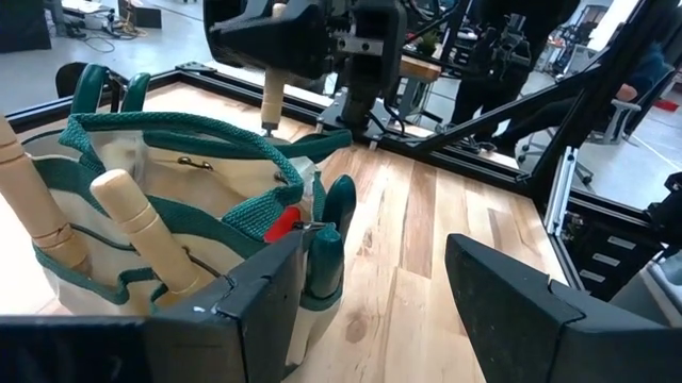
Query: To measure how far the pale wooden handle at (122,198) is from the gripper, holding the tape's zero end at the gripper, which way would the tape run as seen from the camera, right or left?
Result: left
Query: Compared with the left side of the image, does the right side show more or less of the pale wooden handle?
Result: less
